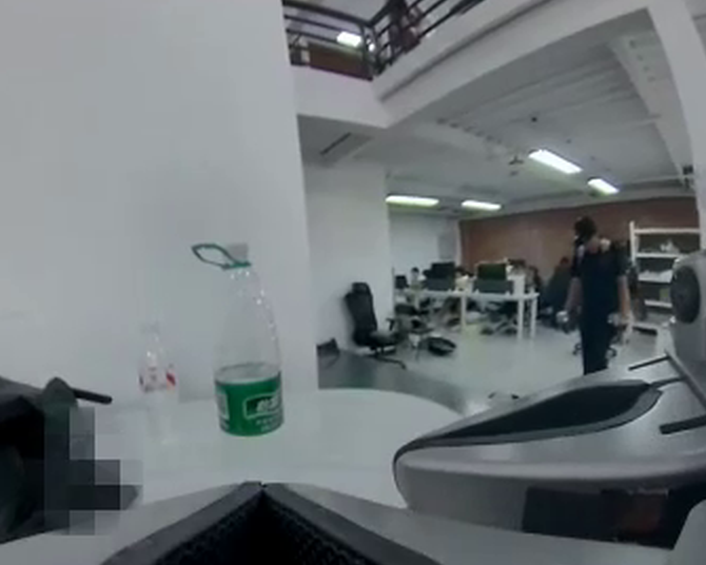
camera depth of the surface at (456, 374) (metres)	3.28
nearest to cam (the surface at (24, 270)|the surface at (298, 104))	surface at (24, 270)
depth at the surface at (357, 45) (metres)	3.11
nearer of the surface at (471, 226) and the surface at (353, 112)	surface at (353, 112)
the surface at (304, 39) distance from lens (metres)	2.81
